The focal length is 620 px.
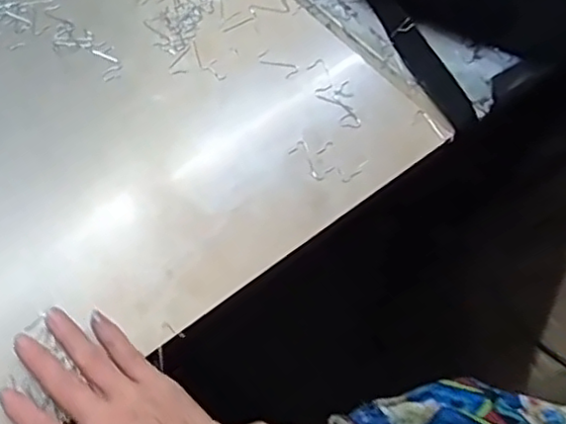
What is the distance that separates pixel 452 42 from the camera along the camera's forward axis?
563 mm

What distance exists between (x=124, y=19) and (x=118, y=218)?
0.196 m

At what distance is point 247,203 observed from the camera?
47.3 centimetres

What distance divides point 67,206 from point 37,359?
0.389 feet

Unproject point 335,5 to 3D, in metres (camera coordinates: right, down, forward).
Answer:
(0.044, -0.187, 0.572)

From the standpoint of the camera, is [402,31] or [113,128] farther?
[402,31]

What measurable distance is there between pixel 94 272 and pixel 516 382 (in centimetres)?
66.3

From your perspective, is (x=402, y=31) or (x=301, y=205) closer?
(x=301, y=205)

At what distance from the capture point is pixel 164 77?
50.7 centimetres

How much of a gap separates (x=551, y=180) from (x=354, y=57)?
1.073ft

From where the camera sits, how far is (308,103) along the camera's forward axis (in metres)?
0.521

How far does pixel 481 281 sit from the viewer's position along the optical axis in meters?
0.894

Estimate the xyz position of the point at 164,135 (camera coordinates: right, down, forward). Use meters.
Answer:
(-0.095, -0.060, 0.484)

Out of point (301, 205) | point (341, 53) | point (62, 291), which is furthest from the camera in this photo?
point (341, 53)

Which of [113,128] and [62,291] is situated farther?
[113,128]

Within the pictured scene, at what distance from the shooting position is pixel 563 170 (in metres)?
0.750

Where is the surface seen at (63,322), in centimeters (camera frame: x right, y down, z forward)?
(-14.5, 7.3, 39.9)

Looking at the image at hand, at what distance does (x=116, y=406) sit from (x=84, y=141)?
21.0 cm

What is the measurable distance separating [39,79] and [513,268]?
2.058 feet

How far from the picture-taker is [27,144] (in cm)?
46.2

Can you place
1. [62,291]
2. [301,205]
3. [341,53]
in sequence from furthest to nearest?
[341,53] > [301,205] > [62,291]

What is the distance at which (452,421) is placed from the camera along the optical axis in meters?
0.376

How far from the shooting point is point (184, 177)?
472 mm
